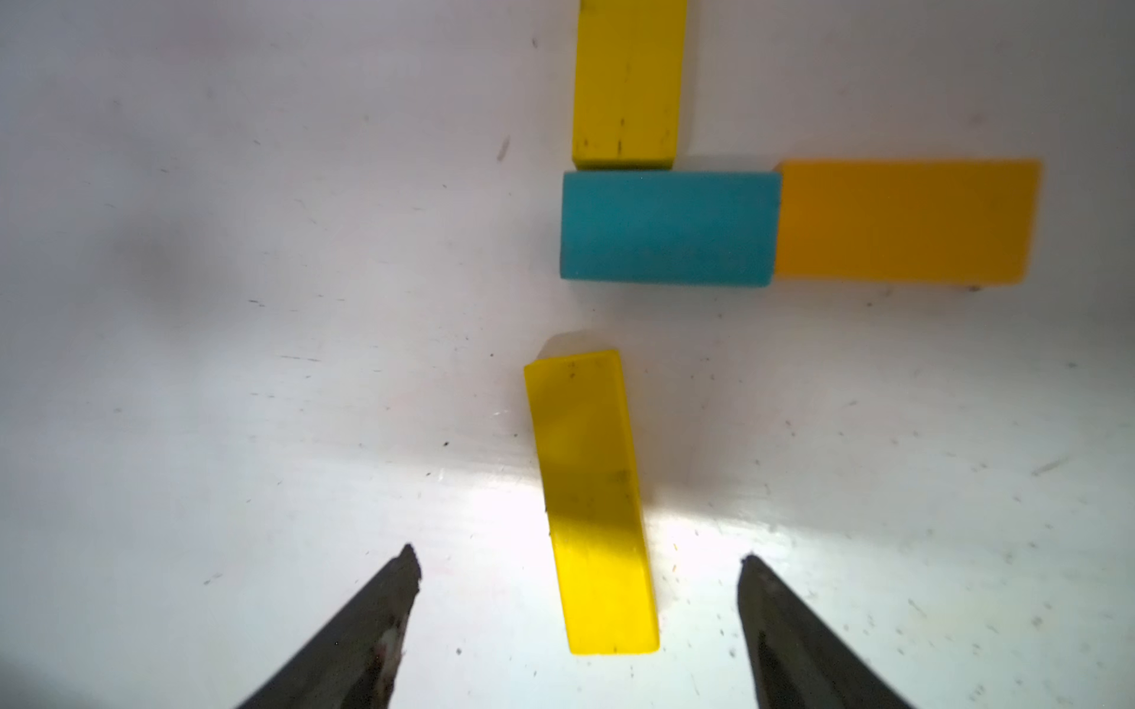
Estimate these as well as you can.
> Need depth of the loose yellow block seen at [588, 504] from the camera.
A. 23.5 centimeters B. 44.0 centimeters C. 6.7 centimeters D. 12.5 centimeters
D.
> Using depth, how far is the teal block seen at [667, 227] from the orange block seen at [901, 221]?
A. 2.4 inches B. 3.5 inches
A.
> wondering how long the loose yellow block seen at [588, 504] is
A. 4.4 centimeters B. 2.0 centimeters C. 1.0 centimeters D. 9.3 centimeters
D.
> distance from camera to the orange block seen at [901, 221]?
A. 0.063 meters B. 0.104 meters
B.
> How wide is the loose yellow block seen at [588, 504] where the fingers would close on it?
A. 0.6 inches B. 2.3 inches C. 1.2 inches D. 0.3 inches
C.
